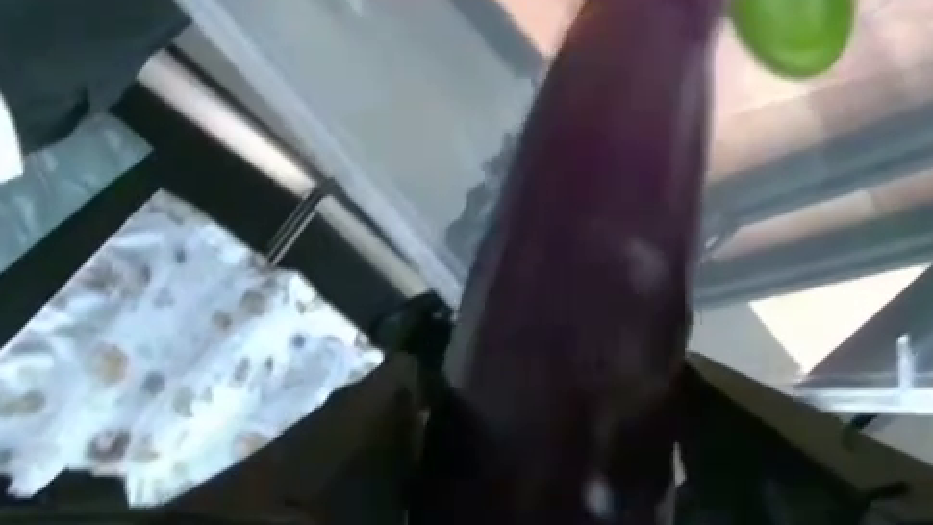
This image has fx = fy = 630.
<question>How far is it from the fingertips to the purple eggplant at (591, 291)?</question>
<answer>Roughly 3.0 cm</answer>
